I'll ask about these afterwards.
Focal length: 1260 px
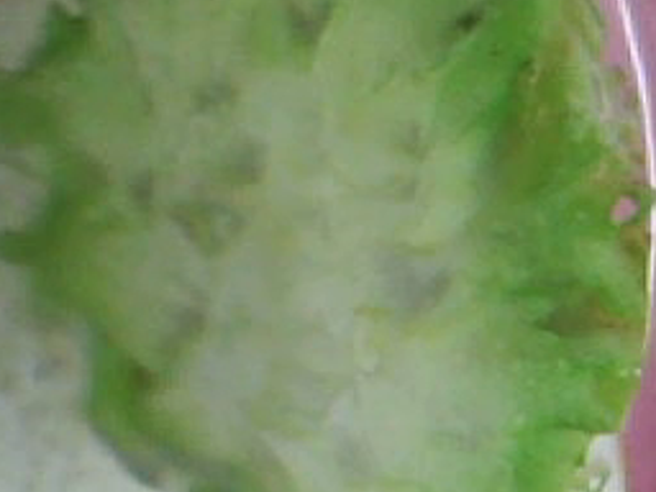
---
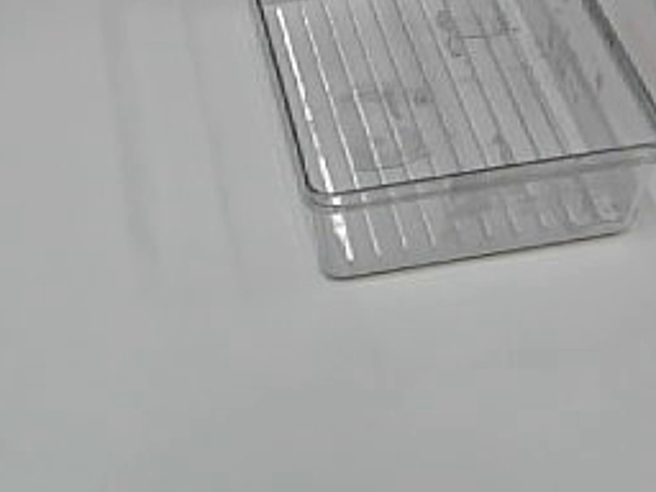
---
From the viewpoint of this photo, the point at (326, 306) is 46.6 centimeters away.
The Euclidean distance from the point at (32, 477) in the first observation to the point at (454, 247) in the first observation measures 6.0 centimeters.
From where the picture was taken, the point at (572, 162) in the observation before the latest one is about 17.0 centimeters away.
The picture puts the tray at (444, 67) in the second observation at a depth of 55.8 centimeters.
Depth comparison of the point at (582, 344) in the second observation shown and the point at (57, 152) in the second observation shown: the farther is the point at (57, 152) in the second observation shown.
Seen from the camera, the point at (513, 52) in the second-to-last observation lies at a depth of 16.8 centimeters.
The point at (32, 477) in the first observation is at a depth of 15.0 centimeters.
